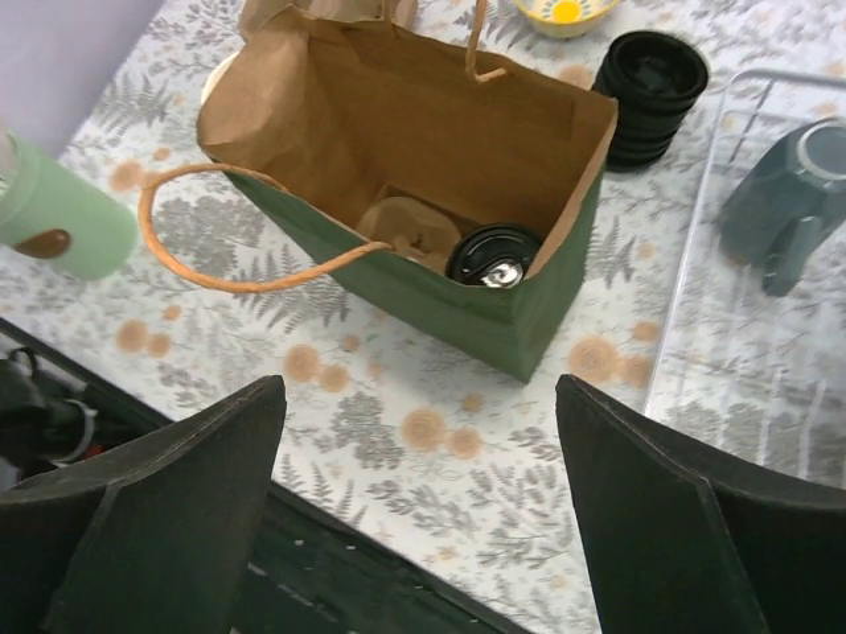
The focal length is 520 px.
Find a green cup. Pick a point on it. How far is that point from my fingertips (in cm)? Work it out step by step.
Where the fingertips would meet: at (418, 389), depth ≈ 14.9 cm
Green cup: at (60, 221), depth ≈ 53.5 cm
Ahead = object depth − fingertip depth = 53.5 − 14.9 = 38.6 cm
Right of the fingertips ≈ -37.7 cm
Down from the fingertips ≈ -12.5 cm
Distance = √(ahead² + right² + down²) = √(38.6² + (-37.7)² + (-12.5)²) = 55.4 cm
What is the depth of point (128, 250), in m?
0.623
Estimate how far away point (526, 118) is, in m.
0.307
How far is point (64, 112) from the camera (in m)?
0.710
